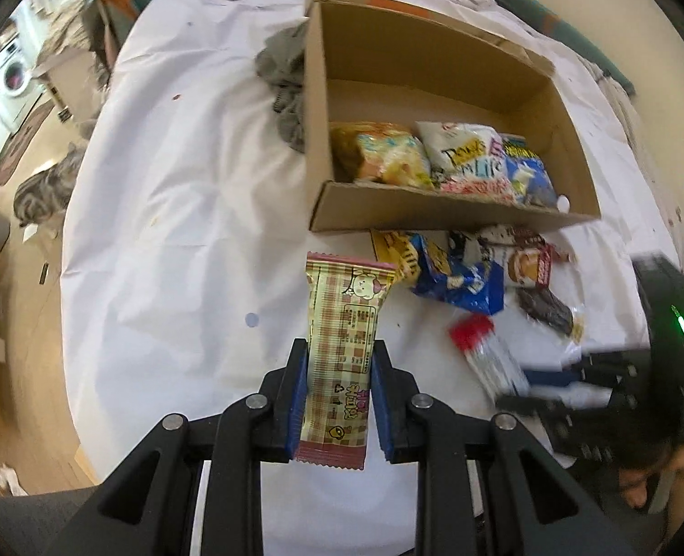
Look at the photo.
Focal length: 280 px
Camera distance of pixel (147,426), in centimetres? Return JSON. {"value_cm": 14.8}
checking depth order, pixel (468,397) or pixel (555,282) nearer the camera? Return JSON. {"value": "pixel (468,397)"}
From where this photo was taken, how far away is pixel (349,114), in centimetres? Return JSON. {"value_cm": 24.3}
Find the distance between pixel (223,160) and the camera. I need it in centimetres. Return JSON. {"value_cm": 23.1}
